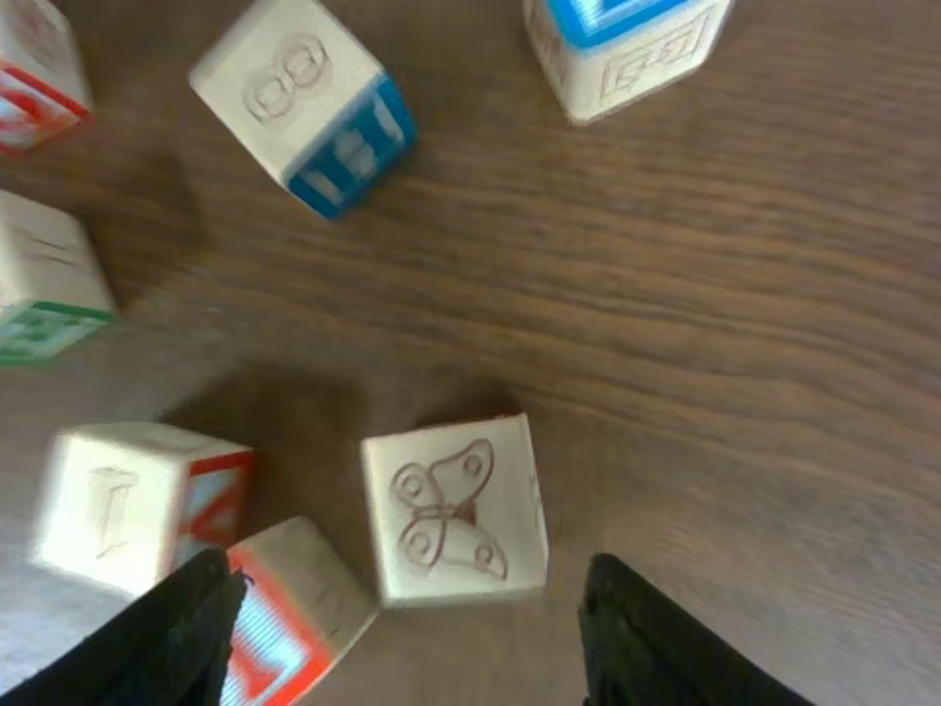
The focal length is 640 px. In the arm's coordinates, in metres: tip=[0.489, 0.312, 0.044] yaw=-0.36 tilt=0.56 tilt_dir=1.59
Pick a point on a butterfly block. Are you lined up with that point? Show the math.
Butterfly block: at (451, 473)
Going straight down, the gripper lands at: (429, 554)
Error right in the image: about 0.004 m
Error up in the image: about 0.014 m
Image right, in the arm's axes = (cos(yaw), sin(yaw)) = (cos(-0.36), sin(-0.36)) = (0.936, -0.352)
Image up, in the arm's axes = (-sin(yaw), cos(yaw)) = (0.352, 0.936)
Move = error right * image right + error up * image up = 0.004 * (0.936, -0.352) + 0.014 * (0.352, 0.936) = (0.009, 0.012) m
Target = tip + move = (0.489, 0.312) + (0.009, 0.012) = (0.498, 0.324) m
Length of the move = sqrt(0.009^2 + 0.012^2) = 0.015 m
Lined up (within 0.02 m)? 0.015 < 0.02, so yes
